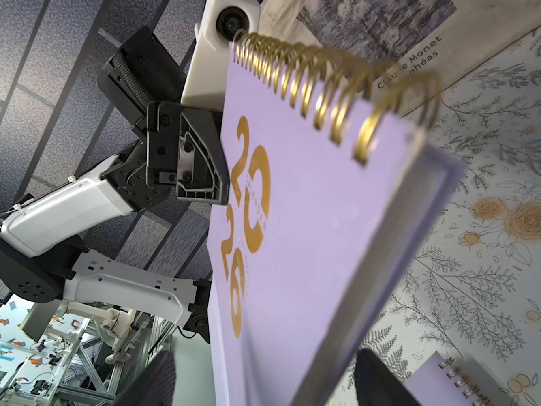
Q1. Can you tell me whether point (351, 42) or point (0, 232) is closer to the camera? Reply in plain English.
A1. Looks like point (0, 232).

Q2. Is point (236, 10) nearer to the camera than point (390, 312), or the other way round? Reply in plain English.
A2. The closer one is point (236, 10).

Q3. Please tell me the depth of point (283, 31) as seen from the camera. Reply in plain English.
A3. 46.6 cm.

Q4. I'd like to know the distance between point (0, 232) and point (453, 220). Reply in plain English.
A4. 57.2 cm or so.

